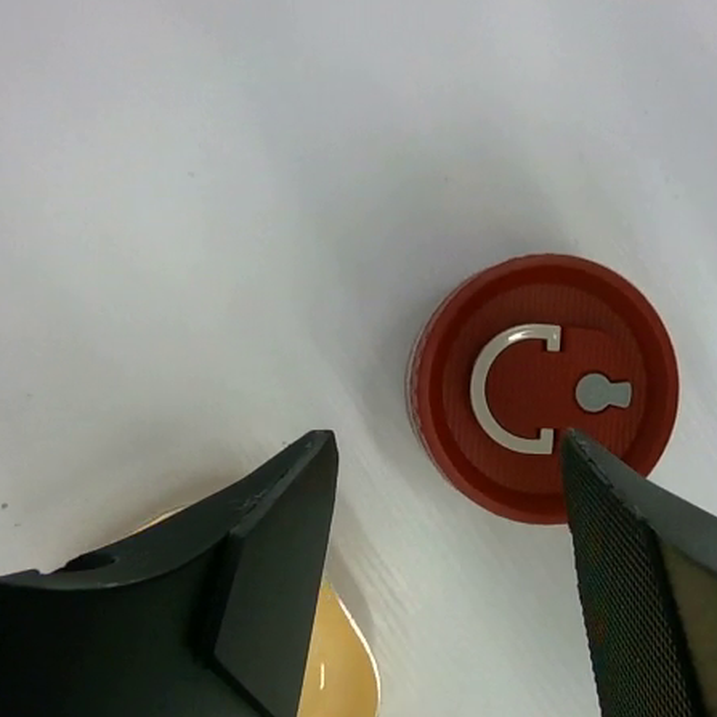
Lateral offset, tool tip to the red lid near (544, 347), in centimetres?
Right by 4.3 centimetres.
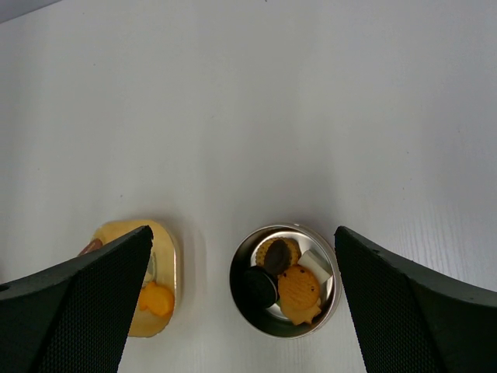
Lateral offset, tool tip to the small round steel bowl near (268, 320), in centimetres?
Right by 2.5 centimetres.
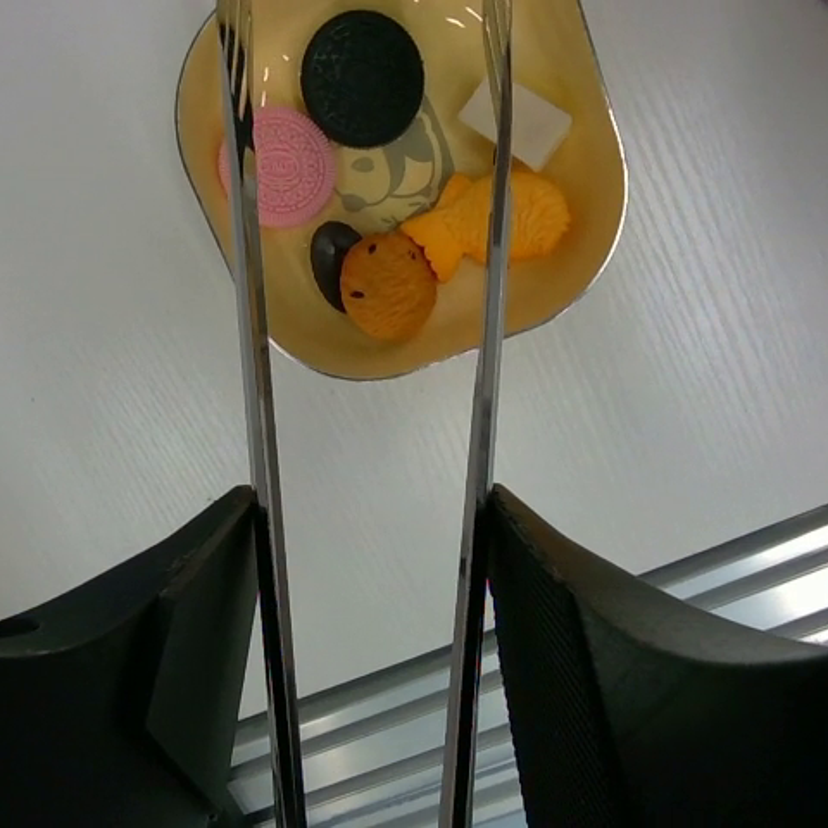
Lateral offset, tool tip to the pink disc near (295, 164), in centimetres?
Left by 2.8 centimetres.
